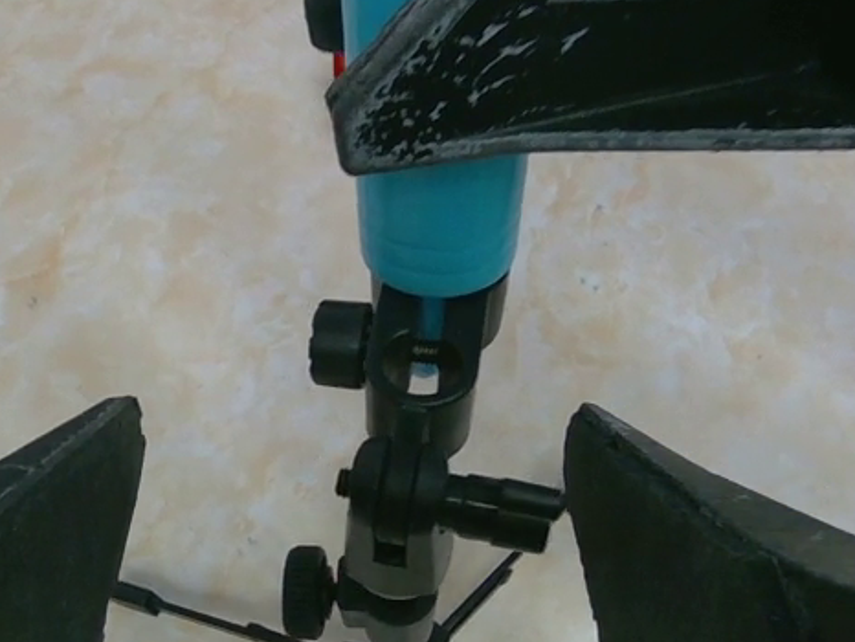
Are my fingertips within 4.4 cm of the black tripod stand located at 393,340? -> yes
